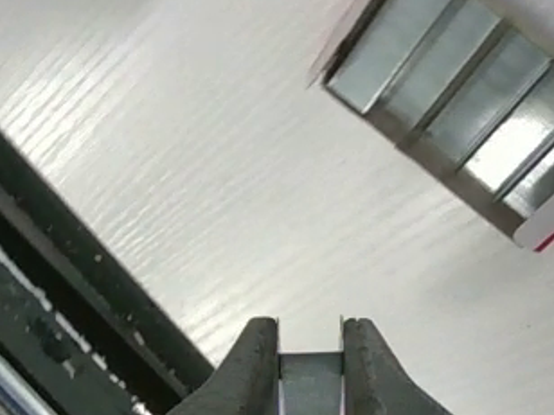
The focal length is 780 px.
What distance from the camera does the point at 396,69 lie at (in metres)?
0.188

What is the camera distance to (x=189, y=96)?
0.223 meters

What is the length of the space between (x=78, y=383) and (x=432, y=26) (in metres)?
0.203

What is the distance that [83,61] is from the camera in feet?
0.766

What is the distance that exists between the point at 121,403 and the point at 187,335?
0.176ft

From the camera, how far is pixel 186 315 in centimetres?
26.5

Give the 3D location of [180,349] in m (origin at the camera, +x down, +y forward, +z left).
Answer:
(0.051, 0.278, 0.034)

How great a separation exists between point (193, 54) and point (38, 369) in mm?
160

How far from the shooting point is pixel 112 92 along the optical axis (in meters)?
0.234

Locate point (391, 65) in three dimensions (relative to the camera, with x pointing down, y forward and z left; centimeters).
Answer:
(-3.4, 18.8, -2.8)

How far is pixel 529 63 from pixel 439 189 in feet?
0.138

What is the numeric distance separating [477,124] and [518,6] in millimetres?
29

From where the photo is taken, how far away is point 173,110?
0.748ft

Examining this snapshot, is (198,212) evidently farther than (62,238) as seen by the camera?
No

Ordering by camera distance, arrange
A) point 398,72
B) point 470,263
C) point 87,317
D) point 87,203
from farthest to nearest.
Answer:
point 87,317 → point 87,203 → point 470,263 → point 398,72

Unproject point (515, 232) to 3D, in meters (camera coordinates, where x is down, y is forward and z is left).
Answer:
(0.006, 0.191, -0.060)

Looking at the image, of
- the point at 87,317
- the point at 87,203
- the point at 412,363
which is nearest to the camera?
the point at 412,363

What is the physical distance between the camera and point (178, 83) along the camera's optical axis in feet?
0.732

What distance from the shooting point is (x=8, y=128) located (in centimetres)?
25.9

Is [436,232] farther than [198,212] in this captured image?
No

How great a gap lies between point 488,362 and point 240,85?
10.6 centimetres

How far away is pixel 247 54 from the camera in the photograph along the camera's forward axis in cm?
20.9

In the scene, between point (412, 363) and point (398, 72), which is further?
point (412, 363)
